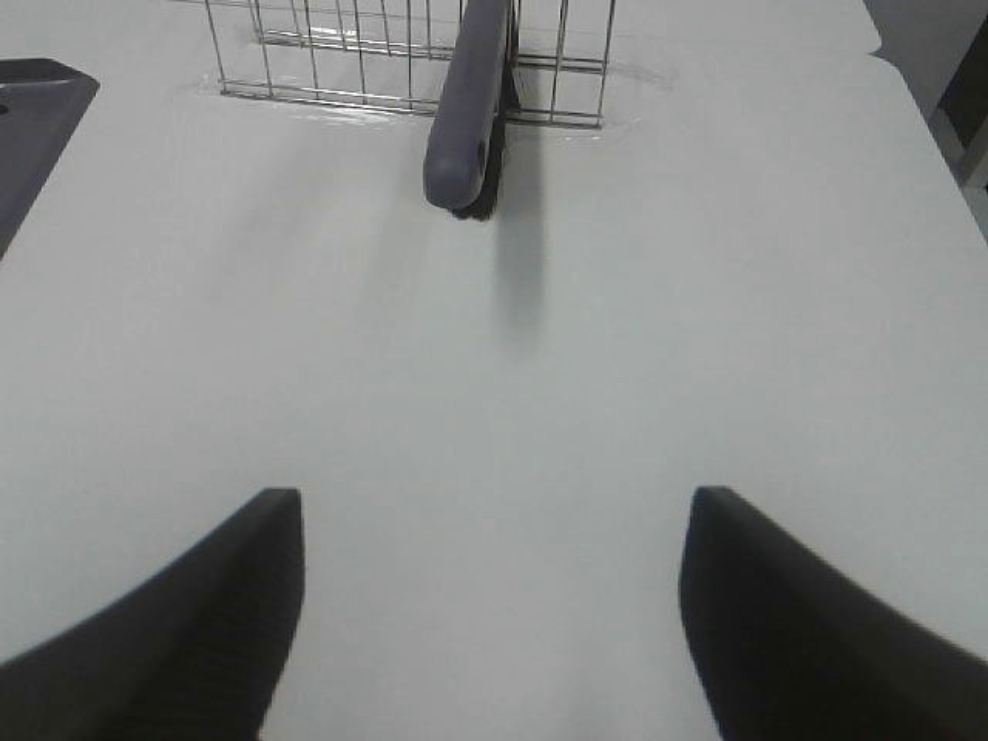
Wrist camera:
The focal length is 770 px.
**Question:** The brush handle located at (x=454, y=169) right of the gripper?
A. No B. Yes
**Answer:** A.

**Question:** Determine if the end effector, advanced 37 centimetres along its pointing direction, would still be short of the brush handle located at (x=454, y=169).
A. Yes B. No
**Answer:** B.

